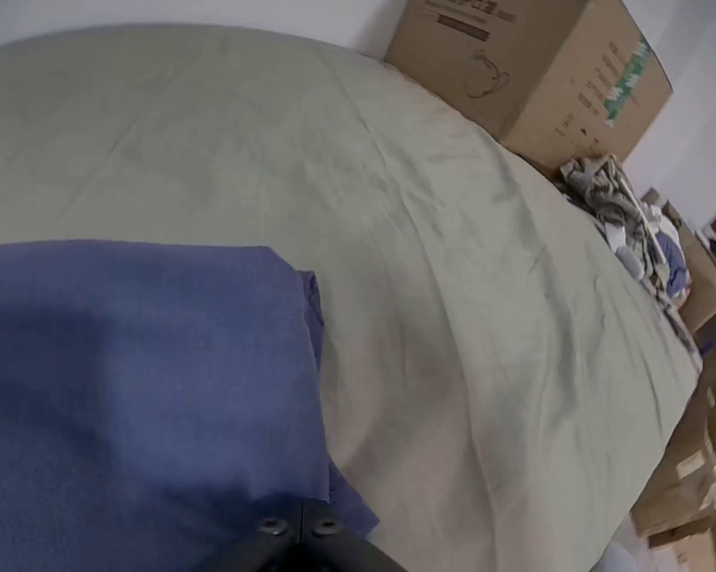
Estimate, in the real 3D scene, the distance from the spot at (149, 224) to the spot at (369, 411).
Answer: roughly 14.7 cm
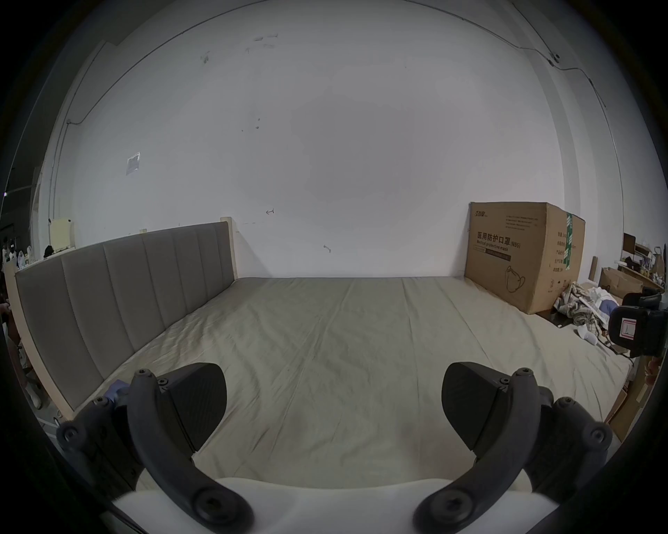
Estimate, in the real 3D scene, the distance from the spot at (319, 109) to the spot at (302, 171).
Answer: roughly 40.9 cm
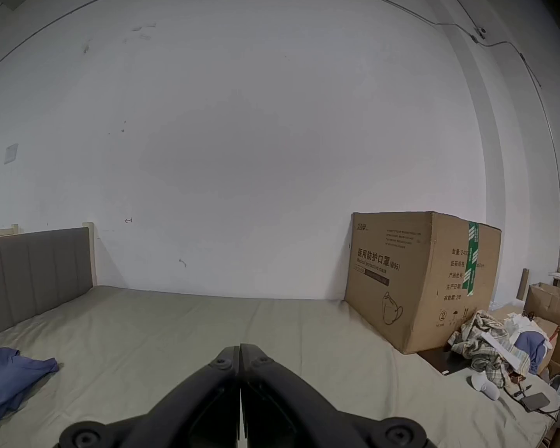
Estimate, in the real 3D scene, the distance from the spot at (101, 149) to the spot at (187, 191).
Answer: roughly 66.0 cm
